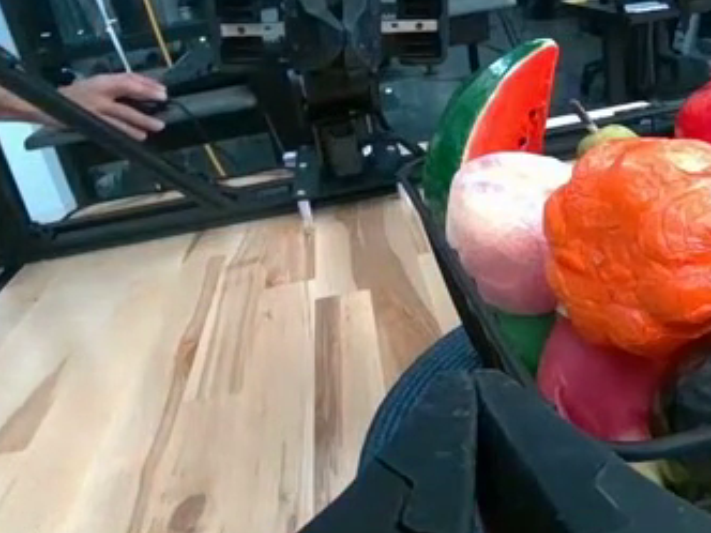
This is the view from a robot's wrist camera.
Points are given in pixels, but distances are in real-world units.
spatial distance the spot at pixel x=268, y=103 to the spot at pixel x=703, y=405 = 96.0 cm
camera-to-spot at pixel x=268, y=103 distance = 108.3 cm
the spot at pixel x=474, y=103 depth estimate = 35.5 cm
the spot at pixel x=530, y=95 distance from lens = 35.7 cm
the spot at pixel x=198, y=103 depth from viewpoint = 111.5 cm
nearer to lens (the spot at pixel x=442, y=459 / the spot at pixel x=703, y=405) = The spot at pixel x=442, y=459
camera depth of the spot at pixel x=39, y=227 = 79.3 cm
